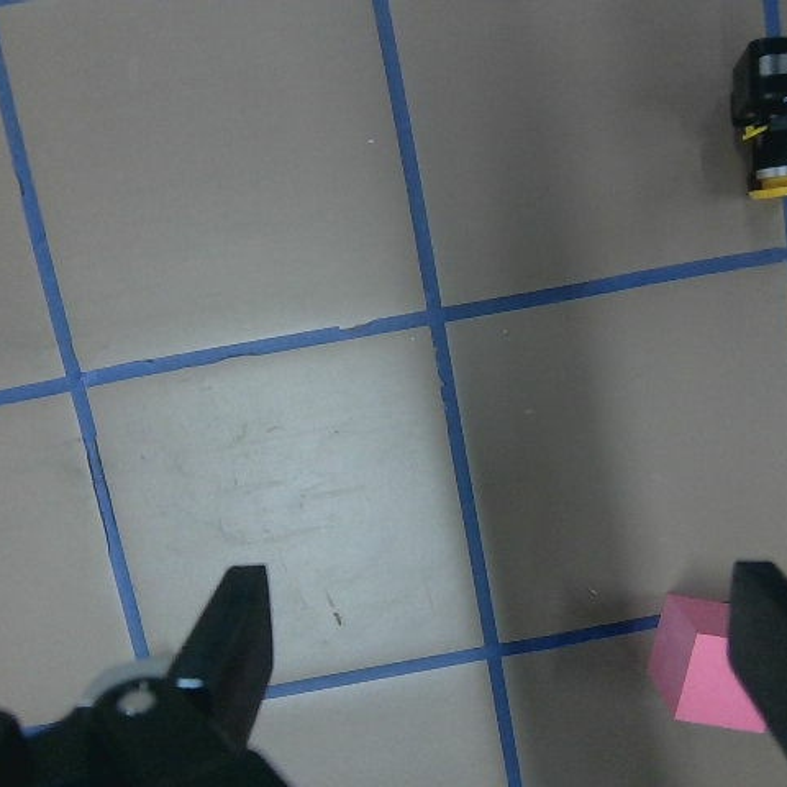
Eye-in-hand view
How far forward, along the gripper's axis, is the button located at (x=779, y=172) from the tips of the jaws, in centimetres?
33.2 centimetres
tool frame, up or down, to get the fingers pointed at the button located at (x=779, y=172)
up
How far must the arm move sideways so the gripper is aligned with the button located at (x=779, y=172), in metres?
right by 0.182 metres
